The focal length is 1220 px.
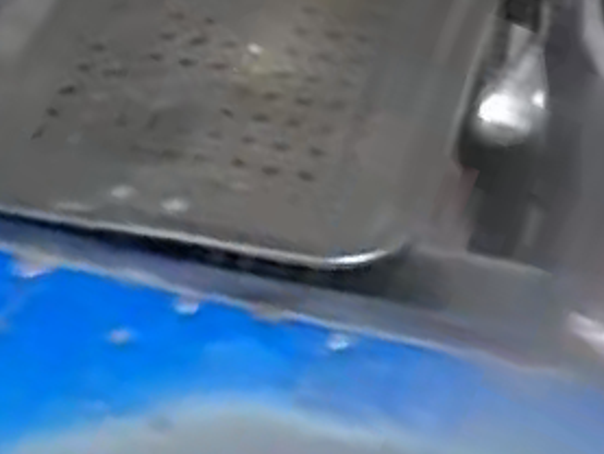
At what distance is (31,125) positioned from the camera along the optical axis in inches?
23.86

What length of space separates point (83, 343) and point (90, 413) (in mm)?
38

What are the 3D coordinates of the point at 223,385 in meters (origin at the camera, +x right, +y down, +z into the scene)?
(-0.036, 0.071, 0.559)

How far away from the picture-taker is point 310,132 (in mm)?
606

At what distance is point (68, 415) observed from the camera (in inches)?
21.76

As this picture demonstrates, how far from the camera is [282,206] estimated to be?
0.575 metres

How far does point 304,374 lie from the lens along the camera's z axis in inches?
21.91

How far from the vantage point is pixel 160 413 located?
55.3 centimetres

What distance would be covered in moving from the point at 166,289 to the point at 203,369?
0.170 ft

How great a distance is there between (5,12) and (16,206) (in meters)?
0.141

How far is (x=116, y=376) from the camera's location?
22.27 inches

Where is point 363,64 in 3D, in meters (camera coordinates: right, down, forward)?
(0.032, -0.086, 0.641)

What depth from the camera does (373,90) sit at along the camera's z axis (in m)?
0.623

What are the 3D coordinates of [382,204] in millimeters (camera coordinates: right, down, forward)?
(37, -11, 569)

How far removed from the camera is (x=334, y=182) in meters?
0.583

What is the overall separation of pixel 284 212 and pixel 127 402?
0.369 feet
